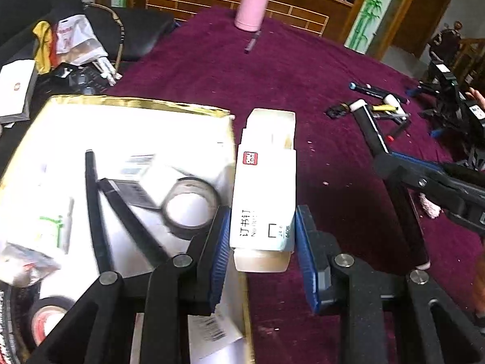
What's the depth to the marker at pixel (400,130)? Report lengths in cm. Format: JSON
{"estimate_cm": 45.9}

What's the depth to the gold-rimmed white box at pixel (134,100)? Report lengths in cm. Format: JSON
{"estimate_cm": 25.3}

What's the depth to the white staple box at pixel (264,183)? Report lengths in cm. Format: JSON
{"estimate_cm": 12.3}

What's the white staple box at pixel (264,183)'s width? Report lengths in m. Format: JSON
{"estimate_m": 0.031}

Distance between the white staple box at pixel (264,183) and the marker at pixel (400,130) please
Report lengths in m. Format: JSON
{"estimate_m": 0.442}

